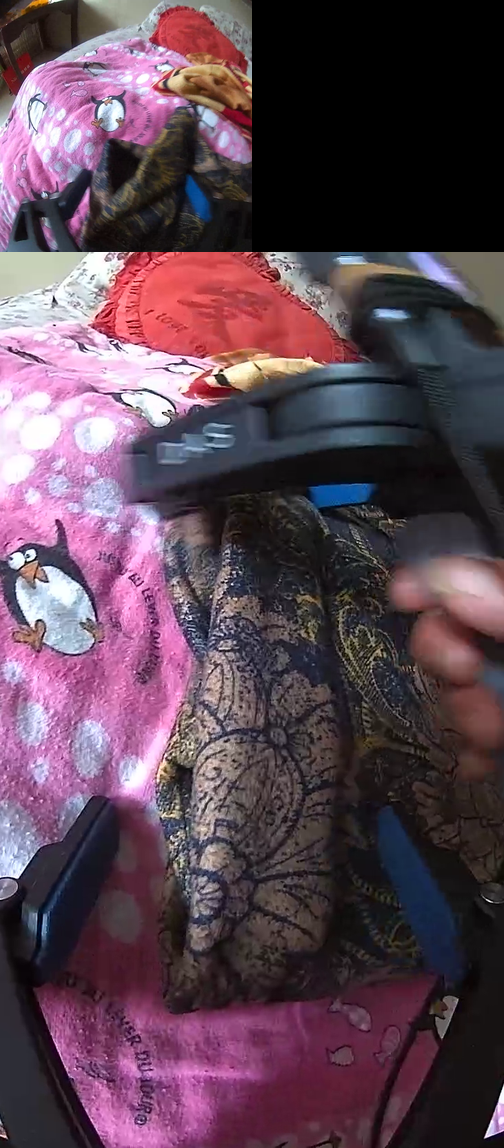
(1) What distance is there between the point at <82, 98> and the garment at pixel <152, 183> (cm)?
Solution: It comes to 11.4cm.
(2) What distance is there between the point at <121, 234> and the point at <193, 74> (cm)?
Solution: It comes to 17.8cm.
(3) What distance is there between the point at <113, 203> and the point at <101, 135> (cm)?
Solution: It comes to 6.4cm.
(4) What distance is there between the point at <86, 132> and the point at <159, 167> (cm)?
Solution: It comes to 7.4cm.
